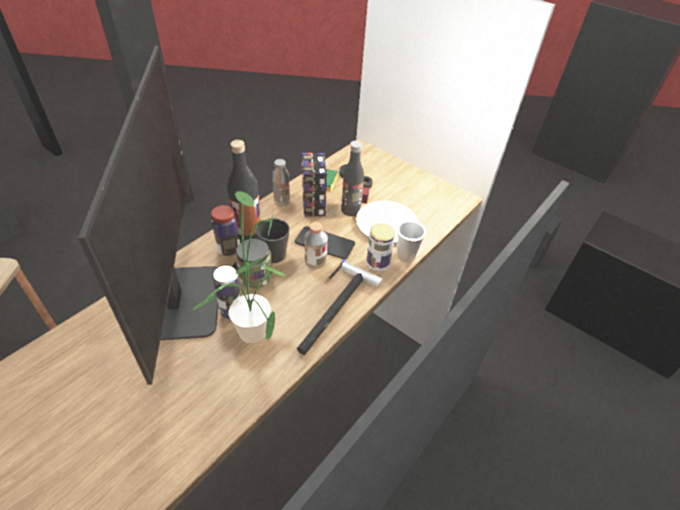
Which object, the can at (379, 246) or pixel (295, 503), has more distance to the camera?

the can at (379, 246)

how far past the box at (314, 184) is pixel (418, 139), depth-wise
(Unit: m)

0.23 m

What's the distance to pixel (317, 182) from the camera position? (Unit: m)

1.31 m

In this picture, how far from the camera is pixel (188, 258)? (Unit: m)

1.26 m

